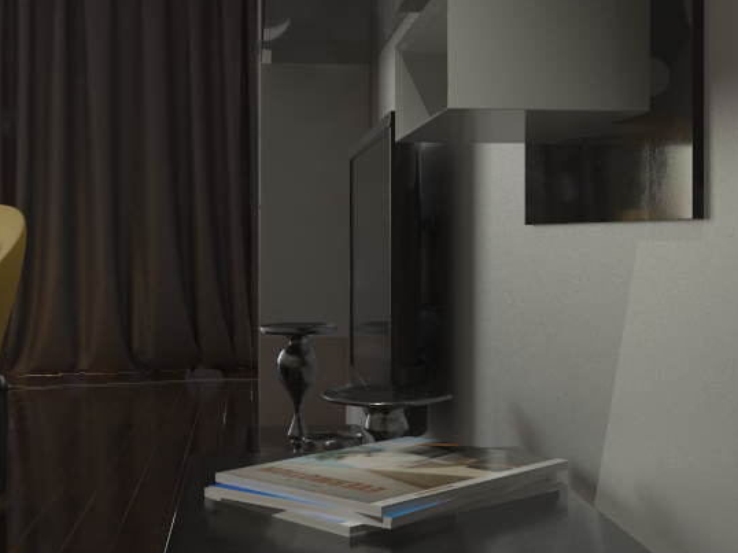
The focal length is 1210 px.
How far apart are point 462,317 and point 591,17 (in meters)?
1.25

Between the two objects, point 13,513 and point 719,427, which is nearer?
point 719,427

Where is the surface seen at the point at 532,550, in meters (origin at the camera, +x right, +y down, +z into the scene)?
(0.15, 0.26, 1.13)

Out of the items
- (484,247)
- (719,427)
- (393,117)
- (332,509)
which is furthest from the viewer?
(393,117)

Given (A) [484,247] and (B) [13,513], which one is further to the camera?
(B) [13,513]

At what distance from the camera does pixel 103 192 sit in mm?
7315

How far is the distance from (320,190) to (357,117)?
0.95ft

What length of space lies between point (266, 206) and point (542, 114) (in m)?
3.01

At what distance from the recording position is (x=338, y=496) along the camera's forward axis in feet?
4.01

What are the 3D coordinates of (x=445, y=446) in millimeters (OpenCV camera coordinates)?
(95, 211, 1501)

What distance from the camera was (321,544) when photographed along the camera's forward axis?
1160 mm

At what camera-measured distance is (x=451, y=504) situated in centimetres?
125

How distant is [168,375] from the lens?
24.4ft

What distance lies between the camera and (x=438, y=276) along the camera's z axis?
107 inches

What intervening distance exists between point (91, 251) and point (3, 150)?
785mm

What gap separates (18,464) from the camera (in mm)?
4582

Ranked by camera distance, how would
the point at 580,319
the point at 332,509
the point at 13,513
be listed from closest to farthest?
the point at 332,509, the point at 580,319, the point at 13,513

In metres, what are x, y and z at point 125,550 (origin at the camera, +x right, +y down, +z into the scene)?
(-0.66, 0.74, 3.32)

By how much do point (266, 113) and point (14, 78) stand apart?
3.60 m

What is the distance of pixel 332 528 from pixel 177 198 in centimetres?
648

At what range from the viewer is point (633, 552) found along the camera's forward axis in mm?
1120

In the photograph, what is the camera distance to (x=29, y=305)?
741 cm

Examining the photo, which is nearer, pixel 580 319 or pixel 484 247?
pixel 580 319
